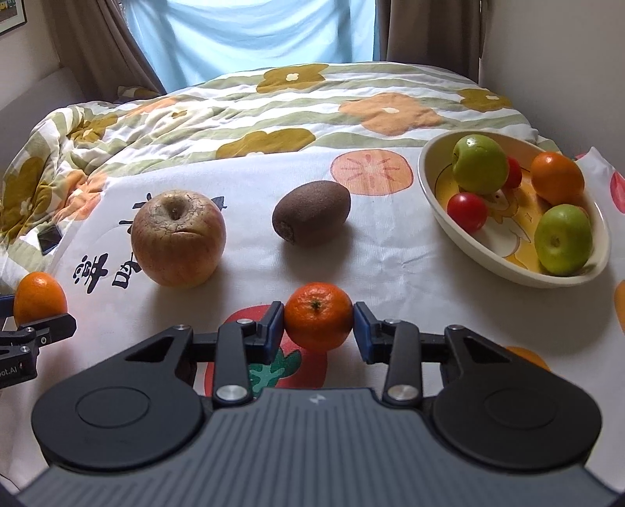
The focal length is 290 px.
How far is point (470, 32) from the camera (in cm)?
98.7
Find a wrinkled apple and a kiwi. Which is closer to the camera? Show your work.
Wrinkled apple: pixel (179, 229), depth ≈ 17.3 cm
Kiwi: pixel (311, 215), depth ≈ 21.1 cm
Comparison: 17.3 < 21.1
Closer to the camera: wrinkled apple
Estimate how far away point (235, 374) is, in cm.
6.6
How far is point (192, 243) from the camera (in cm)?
17.5
